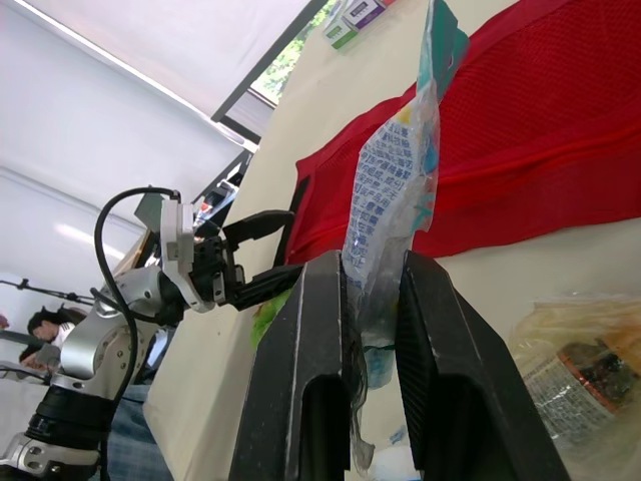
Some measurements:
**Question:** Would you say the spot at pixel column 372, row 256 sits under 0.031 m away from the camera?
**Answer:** No

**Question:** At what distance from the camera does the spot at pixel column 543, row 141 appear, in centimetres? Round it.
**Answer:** About 20 cm.

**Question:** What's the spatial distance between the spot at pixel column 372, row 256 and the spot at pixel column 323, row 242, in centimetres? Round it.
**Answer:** Approximately 27 cm.

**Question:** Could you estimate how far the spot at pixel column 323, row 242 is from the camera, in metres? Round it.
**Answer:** I'd estimate 0.34 m.

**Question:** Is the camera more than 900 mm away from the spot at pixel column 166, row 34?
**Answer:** Yes

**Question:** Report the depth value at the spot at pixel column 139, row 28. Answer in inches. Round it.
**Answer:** Around 44 in.

